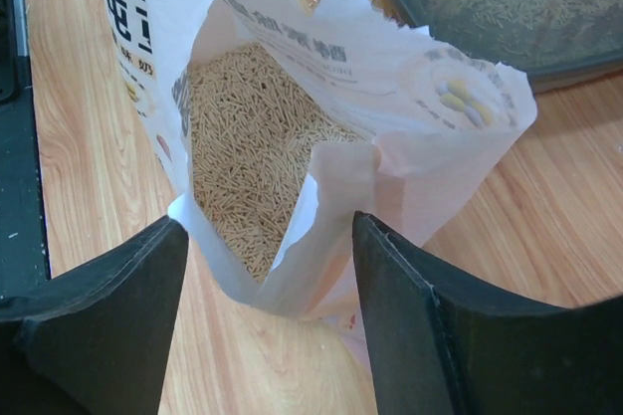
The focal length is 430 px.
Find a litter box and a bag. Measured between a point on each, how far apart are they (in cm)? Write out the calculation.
Litter box: pixel (572, 19), depth ~ 24.0 cm
Bag: pixel (323, 46), depth ~ 13.9 cm
Gap in the image plane ~ 16.2 cm
Depth gap = 24.0 - 13.9 = 10.1 cm
Distance = sqrt(gap in the image plane**2 + depth gap**2) = sqrt(16.2**2 + 10.1**2) = 19.1 cm
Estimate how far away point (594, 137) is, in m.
0.311
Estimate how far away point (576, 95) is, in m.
0.324
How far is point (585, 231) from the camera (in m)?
0.292
